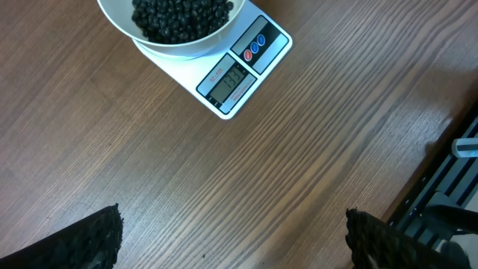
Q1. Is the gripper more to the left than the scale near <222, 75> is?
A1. no

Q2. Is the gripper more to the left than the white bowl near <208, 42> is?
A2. no

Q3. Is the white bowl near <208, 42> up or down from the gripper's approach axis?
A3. up

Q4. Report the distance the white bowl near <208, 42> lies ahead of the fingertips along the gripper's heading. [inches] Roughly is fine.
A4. 8

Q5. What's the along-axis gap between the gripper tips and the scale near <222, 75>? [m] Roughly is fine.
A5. 0.26

